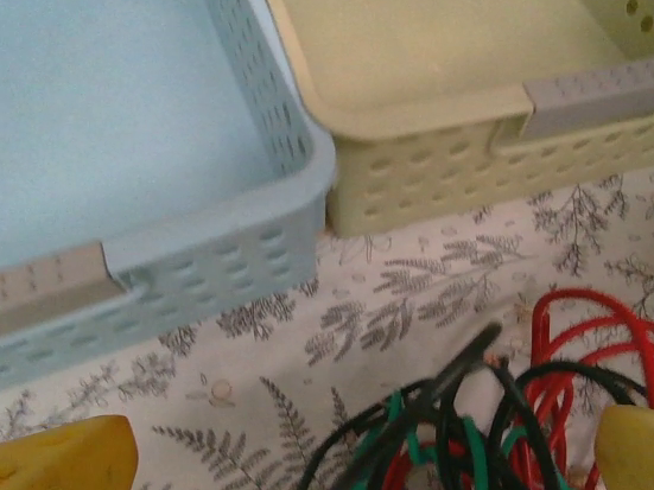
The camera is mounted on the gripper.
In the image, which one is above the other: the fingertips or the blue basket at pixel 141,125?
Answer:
the blue basket at pixel 141,125
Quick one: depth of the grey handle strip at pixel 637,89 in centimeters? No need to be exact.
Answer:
14
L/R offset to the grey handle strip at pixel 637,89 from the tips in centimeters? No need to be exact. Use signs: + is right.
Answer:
+8
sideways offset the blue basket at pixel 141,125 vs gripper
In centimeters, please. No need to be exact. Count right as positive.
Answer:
-11
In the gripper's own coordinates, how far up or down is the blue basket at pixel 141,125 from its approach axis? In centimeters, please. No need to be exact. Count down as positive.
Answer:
-3
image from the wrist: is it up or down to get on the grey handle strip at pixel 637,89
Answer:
up
